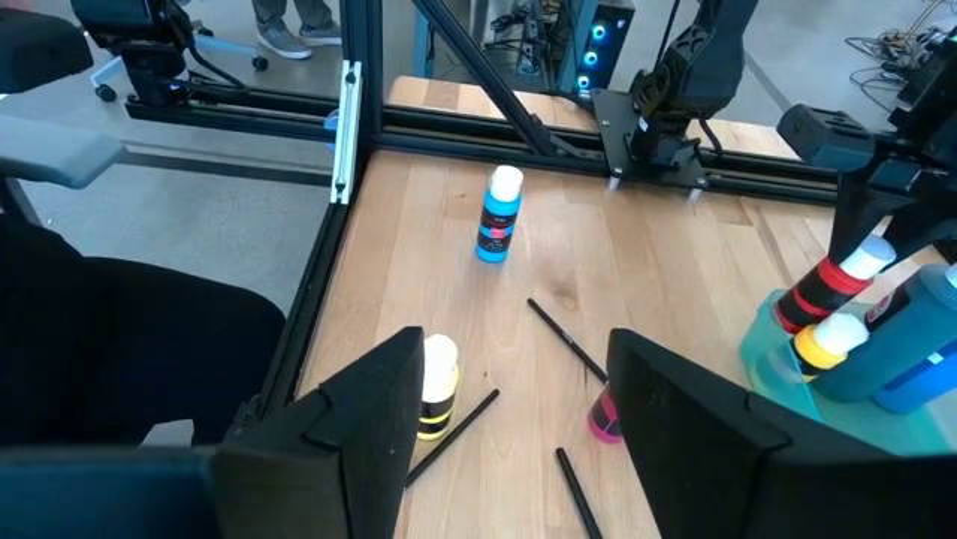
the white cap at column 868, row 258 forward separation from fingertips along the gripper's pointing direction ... 0.220 meters
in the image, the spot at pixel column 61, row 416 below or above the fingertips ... below
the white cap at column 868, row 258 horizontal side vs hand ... right
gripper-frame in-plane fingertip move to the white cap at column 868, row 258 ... 0.262 meters to the right and 0.057 meters down
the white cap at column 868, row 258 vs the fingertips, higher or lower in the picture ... higher
